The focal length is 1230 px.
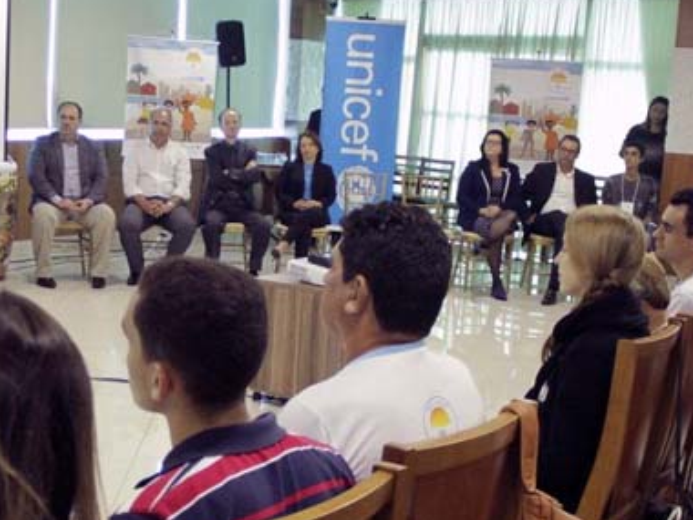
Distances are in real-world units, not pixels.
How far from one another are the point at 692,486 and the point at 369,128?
648 cm

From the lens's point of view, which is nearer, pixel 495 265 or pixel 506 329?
pixel 506 329

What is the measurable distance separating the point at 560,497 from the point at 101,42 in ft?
28.9

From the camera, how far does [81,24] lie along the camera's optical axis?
10678mm

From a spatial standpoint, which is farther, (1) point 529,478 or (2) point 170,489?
(1) point 529,478

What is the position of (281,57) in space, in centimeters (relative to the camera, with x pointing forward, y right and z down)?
(1398, -74, -228)

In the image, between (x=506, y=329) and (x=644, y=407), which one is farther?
(x=506, y=329)

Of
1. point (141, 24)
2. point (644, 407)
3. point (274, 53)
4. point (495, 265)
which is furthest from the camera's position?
point (274, 53)

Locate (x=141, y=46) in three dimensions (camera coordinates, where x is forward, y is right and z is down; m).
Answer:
(9.79, -1.64, -1.70)

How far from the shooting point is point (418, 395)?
2213 mm

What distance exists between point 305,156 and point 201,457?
8462 mm

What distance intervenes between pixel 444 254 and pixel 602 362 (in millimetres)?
669

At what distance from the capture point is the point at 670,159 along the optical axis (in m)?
11.1

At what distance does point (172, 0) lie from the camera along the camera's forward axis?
38.9 ft

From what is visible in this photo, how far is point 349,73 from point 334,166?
2.42 feet

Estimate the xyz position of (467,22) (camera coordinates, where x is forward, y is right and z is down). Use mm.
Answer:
(13717, 1303, -2578)

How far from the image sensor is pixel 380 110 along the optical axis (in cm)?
974

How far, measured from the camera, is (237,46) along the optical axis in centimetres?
1157

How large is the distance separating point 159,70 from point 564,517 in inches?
322

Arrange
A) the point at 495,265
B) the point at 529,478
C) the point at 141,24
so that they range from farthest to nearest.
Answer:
the point at 141,24 → the point at 495,265 → the point at 529,478

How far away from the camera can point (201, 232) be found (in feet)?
34.6

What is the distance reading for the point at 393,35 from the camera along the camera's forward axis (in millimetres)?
9623

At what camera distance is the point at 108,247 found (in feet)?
28.8
